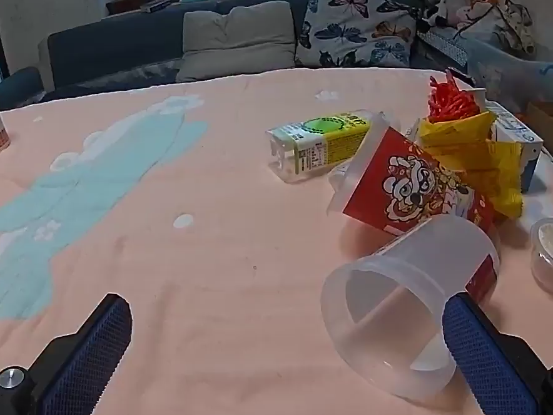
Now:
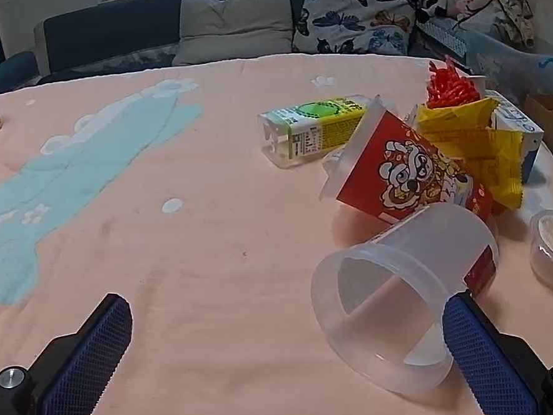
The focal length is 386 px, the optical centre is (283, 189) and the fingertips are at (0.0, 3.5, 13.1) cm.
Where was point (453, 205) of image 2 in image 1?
[455, 217]
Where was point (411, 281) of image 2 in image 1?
[416, 291]
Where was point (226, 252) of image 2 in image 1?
[237, 266]
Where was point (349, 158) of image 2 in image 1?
[354, 172]
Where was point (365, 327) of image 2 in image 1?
[373, 336]
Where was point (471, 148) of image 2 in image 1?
[472, 160]
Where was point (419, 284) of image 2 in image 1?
[423, 293]
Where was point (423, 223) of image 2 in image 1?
[427, 235]
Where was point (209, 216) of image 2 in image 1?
[219, 231]
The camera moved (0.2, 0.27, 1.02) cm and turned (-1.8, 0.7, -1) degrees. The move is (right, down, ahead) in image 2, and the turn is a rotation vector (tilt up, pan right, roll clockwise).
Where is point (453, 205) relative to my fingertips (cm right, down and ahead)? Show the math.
Same point in image 1: (455, 217)
Lens distortion: too large to triangulate
Estimated depth ~ 22.3 cm
Right of the camera ~ 10.6 cm
Down from the camera ~ 1.0 cm
From the fingertips = (right, down, depth) - fingertips = (10.6, 1.0, 22.3) - (0.0, 3.5, 13.1) = (10.6, -2.5, 9.2) cm
Between the fingers? no
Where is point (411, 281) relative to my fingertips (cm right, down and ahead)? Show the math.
Same point in image 1: (416, 291)
Lens distortion: too large to triangulate
Estimated depth ~ 16.0 cm
Right of the camera ~ 5.6 cm
Down from the camera ~ 4.1 cm
From the fingertips = (right, down, depth) - fingertips = (5.6, 4.1, 16.0) - (0.0, 3.5, 13.1) = (5.6, 0.6, 2.9) cm
Between the fingers? no
